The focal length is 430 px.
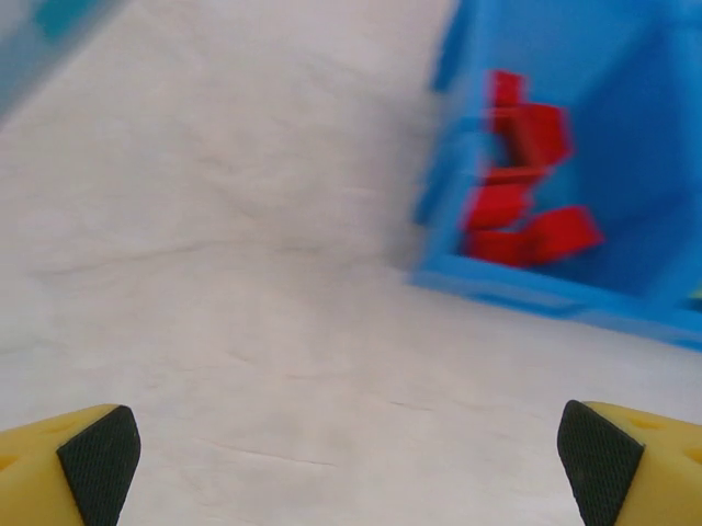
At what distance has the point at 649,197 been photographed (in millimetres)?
285

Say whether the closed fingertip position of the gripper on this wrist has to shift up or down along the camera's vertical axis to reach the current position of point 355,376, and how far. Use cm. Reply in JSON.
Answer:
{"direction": "down", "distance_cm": 3.9}

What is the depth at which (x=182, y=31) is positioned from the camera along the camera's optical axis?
0.367 m

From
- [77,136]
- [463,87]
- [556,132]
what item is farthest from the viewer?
[556,132]

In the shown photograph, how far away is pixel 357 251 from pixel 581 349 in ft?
0.595

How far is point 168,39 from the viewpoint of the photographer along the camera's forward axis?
0.361 meters

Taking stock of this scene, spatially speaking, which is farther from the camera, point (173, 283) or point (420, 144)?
point (420, 144)

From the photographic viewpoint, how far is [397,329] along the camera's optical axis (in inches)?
11.83

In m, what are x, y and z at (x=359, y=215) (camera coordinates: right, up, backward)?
(0.011, 0.037, -0.328)

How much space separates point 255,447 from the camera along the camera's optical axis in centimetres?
26.0

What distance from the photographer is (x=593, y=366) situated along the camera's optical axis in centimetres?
31.2

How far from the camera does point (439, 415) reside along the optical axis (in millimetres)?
283

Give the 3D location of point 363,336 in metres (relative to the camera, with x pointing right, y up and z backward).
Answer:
(0.013, -0.050, -0.295)

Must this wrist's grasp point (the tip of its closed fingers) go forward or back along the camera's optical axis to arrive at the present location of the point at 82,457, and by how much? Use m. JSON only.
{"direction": "back", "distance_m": 0.018}

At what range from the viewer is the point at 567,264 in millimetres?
332

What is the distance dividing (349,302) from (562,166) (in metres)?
0.227

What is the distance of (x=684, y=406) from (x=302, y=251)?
302mm

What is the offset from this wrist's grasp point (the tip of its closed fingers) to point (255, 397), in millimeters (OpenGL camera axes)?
(-57, -48, -178)

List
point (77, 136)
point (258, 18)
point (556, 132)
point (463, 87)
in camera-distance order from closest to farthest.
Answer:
point (463, 87), point (77, 136), point (556, 132), point (258, 18)

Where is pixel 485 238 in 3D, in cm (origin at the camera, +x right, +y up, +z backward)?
(10.2, 1.9, -31.1)

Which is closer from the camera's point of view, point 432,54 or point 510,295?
point 510,295

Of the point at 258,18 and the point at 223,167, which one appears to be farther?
the point at 258,18

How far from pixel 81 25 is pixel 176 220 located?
244 mm

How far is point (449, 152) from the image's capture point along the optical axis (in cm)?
26.1

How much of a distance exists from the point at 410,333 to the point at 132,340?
18.3 cm

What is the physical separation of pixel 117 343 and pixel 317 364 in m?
0.127

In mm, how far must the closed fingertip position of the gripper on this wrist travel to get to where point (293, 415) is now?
190
